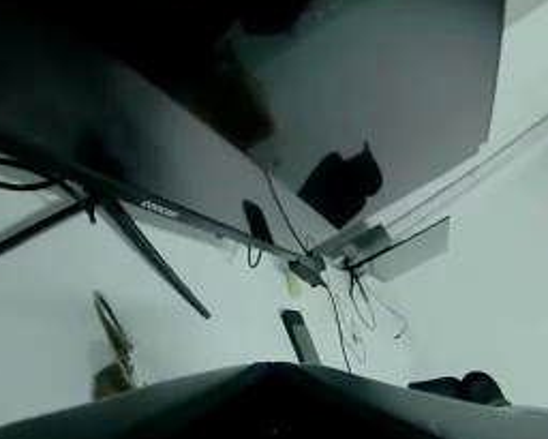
[INFO] depth gap the point at <439, 330> vs the point at <326, 236> (millimeters): 1155
[INFO] the point at <384, 18> or the point at <1, 219> farther away: point at <1, 219>
[INFO] the point at <1, 219> / the point at <439, 330> distance (millimeters): 1957
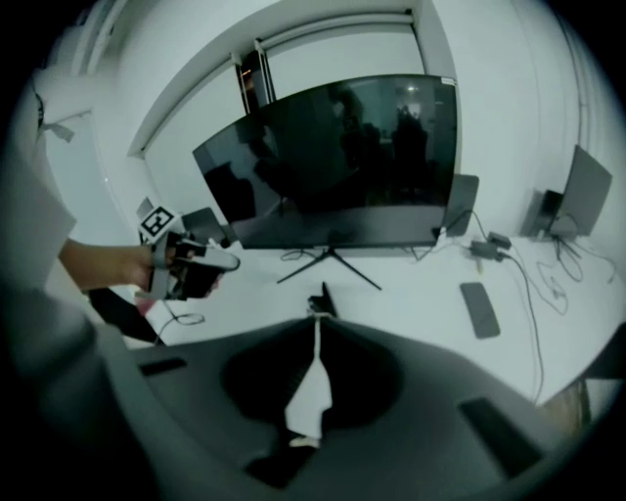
[INFO] the point at <253, 221> or the point at <295, 208> farther away: point at <253, 221>
[INFO] the point at <263, 134> / the point at <337, 234> distance (millimeters): 284
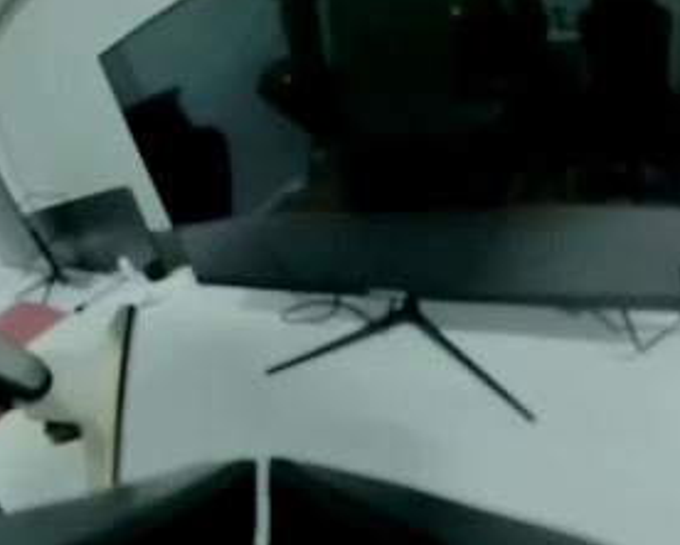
[INFO] the point at <235, 282> or the point at <163, 245> farther away: point at <163, 245>
[INFO] the point at <163, 245> / the point at <20, 191> distance (millimeters): 950
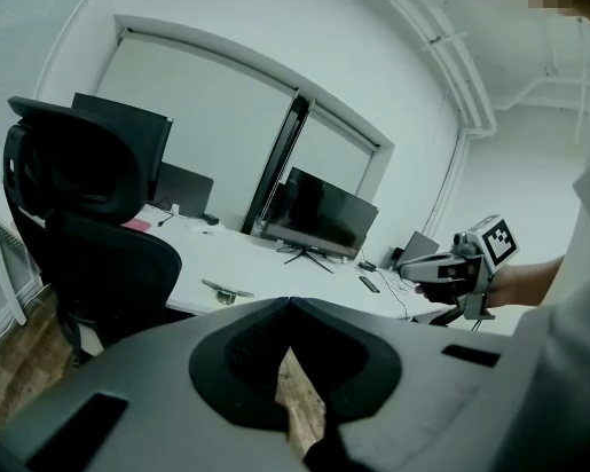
[INFO] the point at <425, 222> or the point at <207, 151> farther away: point at <425, 222>
[INFO] the point at <417, 76> / the point at <237, 204> distance (millimeters): 1956
